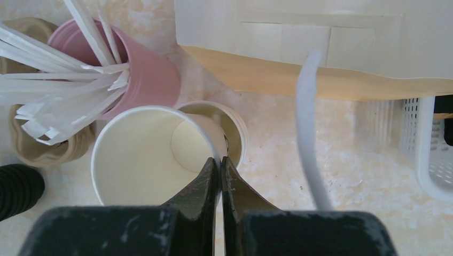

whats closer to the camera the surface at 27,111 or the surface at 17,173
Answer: surface at 27,111
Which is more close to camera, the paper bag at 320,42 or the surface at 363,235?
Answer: surface at 363,235
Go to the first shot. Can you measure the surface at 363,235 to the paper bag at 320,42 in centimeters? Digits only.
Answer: 38.0
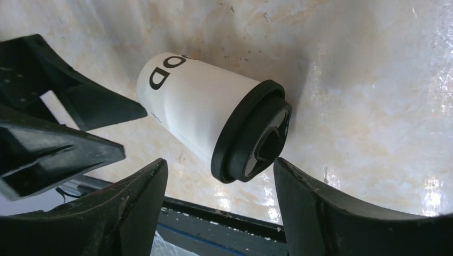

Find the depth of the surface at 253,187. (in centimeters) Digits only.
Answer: 28.8
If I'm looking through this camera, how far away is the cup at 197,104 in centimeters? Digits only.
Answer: 16.2
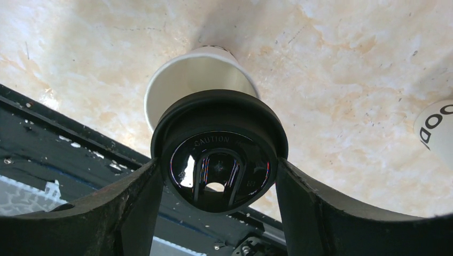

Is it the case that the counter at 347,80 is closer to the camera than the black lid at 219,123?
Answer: no
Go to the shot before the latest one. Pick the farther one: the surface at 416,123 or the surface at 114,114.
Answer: surface at 114,114
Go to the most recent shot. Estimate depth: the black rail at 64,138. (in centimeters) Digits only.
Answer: 31.3
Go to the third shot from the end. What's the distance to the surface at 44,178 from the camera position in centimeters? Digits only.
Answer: 43.1
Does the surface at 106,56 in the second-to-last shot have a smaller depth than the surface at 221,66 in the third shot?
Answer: no
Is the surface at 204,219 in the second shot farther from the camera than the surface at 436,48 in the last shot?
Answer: yes
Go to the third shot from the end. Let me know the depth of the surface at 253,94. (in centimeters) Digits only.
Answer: 37.4
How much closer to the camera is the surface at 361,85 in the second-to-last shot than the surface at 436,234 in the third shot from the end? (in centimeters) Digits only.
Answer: 18.4
